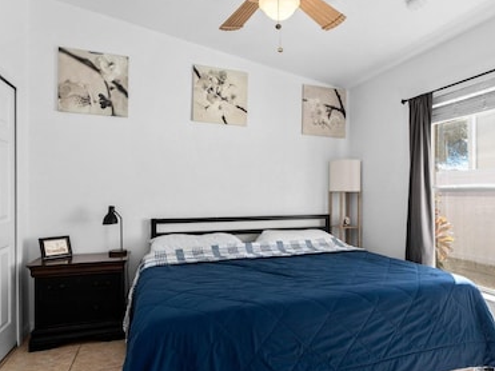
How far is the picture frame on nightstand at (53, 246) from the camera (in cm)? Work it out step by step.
Endpoints: (39, 248), (72, 248)
True size ≈ 29.3 cm
Apparent size = 72 - 39 = 33 px
Focal length ≈ 350 px
Depth = focal length * true size / apparent size = 350 * 29.3 / 33 = 310.8 cm
